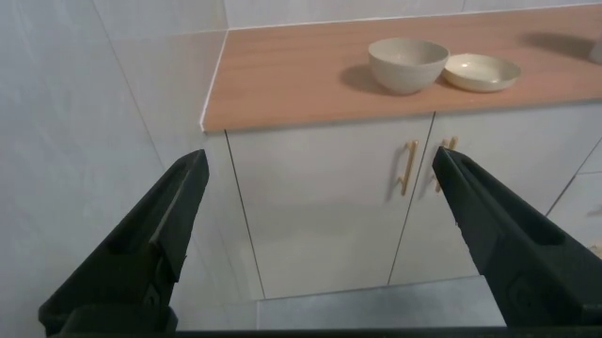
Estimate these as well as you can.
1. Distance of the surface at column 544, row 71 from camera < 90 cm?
yes
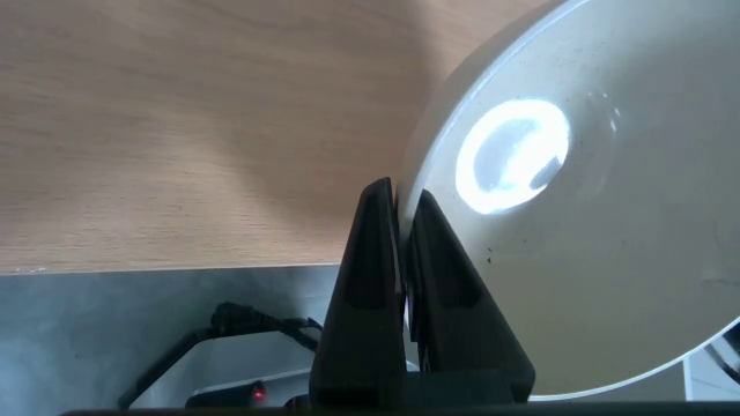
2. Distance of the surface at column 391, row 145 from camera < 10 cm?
no
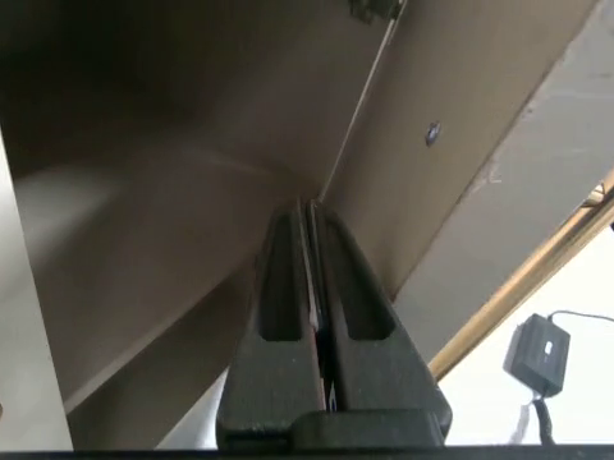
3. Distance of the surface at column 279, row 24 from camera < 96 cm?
yes
